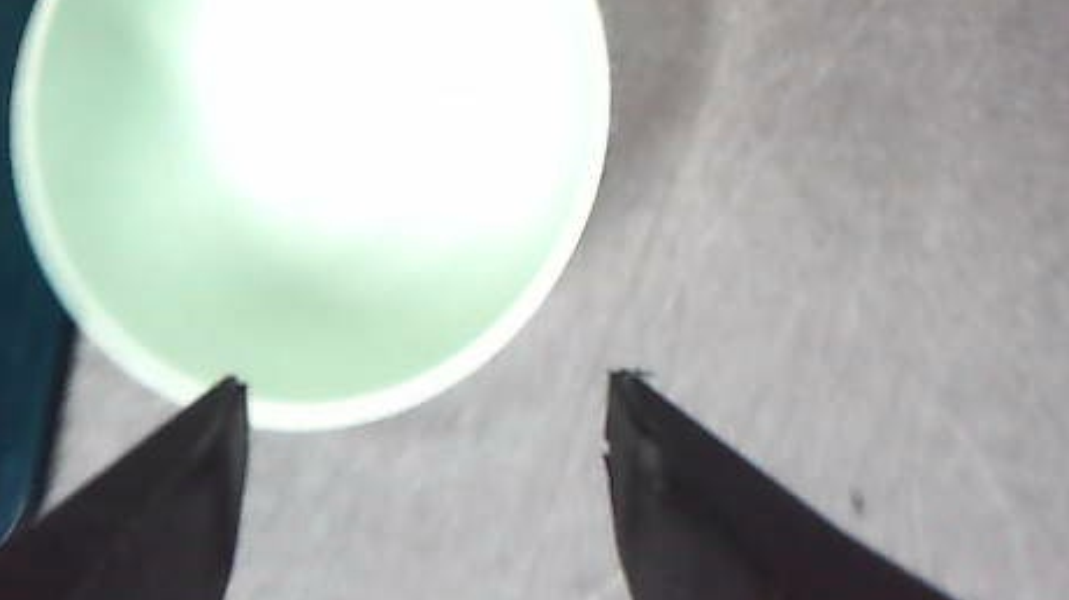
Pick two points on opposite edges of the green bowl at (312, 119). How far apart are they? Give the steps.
Real size ≈ 13.7 cm
Opposite edges: (12, 115), (607, 115)
Apparent size = 607 - 12 = 595 px
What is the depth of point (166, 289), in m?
0.254
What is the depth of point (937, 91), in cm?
25.1
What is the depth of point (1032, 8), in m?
0.248
